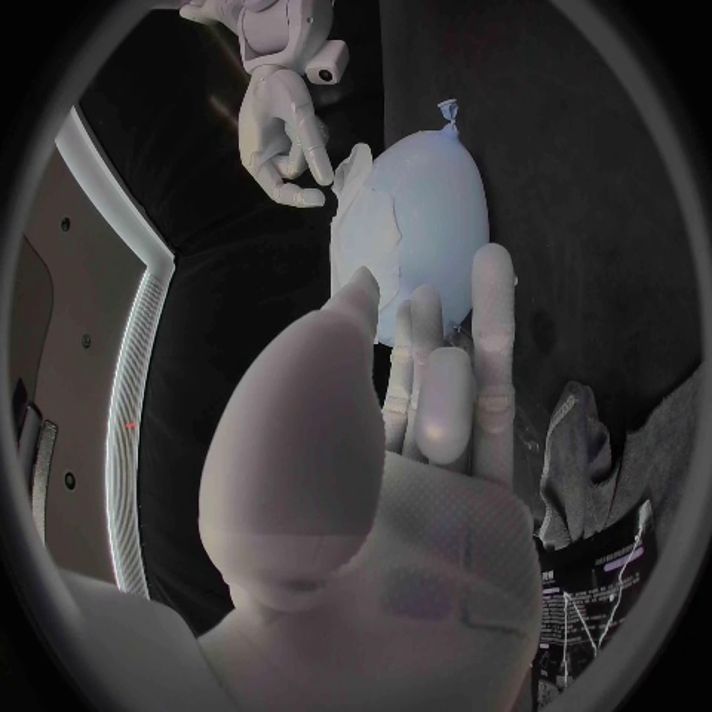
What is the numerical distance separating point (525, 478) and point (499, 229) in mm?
227

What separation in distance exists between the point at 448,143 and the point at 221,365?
1.041 metres

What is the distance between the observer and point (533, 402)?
158 mm

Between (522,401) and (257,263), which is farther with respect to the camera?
(257,263)

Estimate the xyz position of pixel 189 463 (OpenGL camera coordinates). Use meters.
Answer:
(-0.854, -0.428, -0.752)

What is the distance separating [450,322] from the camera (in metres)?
0.181

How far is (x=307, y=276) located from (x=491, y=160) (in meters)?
0.835

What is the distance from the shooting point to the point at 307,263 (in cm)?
89.6

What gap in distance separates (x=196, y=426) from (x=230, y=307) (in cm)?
51.6

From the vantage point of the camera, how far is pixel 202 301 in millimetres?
960

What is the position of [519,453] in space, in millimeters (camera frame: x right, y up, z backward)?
(186, -88, -177)

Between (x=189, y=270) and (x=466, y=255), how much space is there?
1610 millimetres

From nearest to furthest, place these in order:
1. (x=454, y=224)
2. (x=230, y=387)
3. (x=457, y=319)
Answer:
(x=454, y=224), (x=457, y=319), (x=230, y=387)

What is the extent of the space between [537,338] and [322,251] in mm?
916

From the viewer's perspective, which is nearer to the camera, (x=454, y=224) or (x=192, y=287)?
(x=454, y=224)

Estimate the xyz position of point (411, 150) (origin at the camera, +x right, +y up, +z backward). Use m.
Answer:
(0.046, 0.141, -0.133)

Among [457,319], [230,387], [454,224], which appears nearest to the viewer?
[454,224]

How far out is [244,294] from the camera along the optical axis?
914 mm

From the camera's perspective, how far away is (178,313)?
38.65 inches

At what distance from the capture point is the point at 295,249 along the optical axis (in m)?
0.926

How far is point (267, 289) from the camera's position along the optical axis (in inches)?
35.20

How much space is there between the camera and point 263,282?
0.909 metres

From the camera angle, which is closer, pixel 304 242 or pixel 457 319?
pixel 457 319
